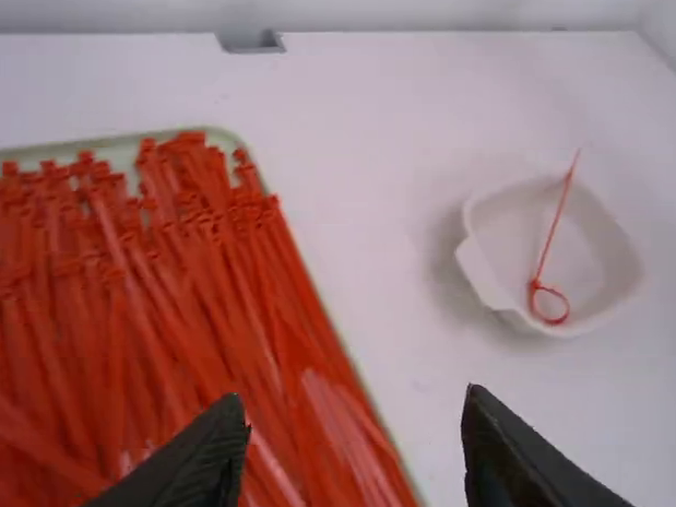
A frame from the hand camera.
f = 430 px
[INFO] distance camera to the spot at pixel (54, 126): 0.315 meters.
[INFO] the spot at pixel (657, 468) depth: 0.324 meters.
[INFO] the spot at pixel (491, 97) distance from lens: 0.520 meters.
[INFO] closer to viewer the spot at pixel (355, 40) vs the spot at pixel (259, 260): The spot at pixel (259, 260).
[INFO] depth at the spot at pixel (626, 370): 0.364 meters.
